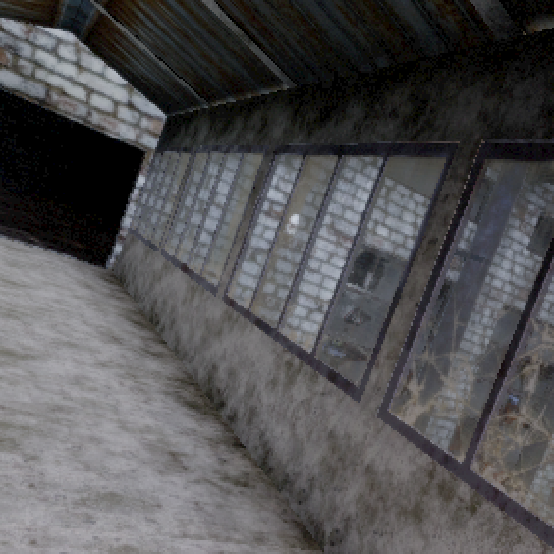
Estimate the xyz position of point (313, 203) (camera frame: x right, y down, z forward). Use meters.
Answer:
(0.84, -1.43, 13.26)

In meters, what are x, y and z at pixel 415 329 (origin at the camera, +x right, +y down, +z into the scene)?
(0.73, 0.28, 3.20)

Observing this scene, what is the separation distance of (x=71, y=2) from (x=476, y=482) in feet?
28.8

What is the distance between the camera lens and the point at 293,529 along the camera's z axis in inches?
137

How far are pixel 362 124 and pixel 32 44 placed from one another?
331 inches

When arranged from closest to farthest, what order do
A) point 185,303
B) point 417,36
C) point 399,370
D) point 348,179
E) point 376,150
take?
point 399,370 → point 417,36 → point 376,150 → point 185,303 → point 348,179

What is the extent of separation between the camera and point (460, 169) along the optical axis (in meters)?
3.29

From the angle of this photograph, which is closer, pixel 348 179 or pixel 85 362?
pixel 85 362

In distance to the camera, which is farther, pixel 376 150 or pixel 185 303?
pixel 185 303

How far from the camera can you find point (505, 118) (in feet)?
10.1

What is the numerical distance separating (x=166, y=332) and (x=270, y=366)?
3218mm

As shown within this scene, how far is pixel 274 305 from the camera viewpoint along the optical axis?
13.3 m

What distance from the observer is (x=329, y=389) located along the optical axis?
3.81 metres

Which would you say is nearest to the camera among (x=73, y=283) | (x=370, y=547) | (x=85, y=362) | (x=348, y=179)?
(x=370, y=547)

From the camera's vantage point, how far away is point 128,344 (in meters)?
6.83

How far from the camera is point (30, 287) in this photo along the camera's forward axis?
813cm

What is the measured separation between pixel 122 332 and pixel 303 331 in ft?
22.0

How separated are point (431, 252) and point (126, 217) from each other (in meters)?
9.56

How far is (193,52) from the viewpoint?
7.65 m

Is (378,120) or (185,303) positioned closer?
(378,120)

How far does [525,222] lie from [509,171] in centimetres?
229

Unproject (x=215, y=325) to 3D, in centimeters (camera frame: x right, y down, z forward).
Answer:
(-53, 49, 619)

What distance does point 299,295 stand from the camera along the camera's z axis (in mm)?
13465
